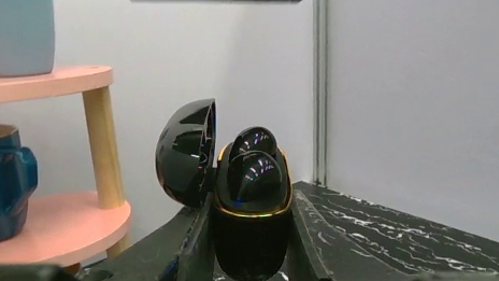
<question>The small dark glossy earbud located at <255, 176> width (cm)? Answer in a sentence.</question>
<answer>The small dark glossy earbud located at <255, 176> has a width of 1.6cm.</answer>
